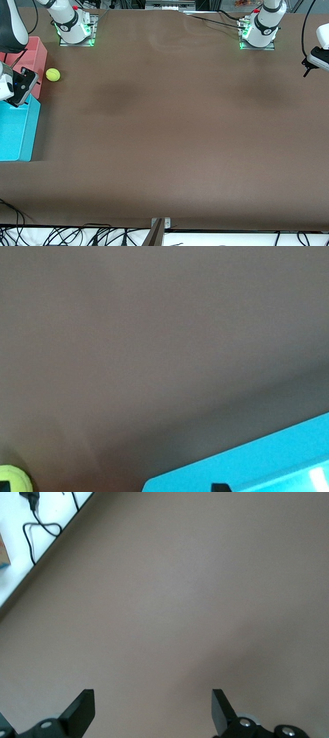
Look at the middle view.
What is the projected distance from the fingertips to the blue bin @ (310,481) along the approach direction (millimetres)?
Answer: 197
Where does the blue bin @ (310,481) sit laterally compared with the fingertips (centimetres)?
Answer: right: 20.4
